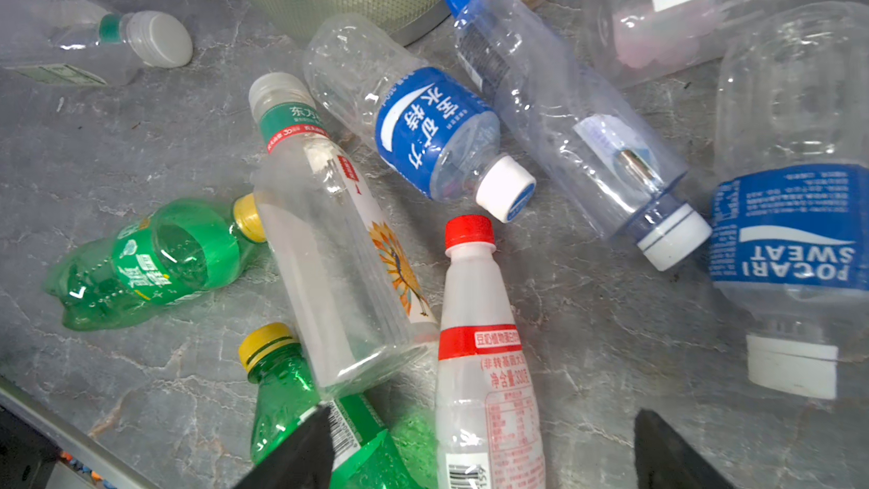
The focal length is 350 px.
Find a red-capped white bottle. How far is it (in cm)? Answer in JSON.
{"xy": [492, 462], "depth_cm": 15.8}
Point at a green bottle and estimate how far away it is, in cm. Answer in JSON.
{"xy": [183, 252], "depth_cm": 22.1}
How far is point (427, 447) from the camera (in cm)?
21.7
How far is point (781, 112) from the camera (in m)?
0.157
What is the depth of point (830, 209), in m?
0.140
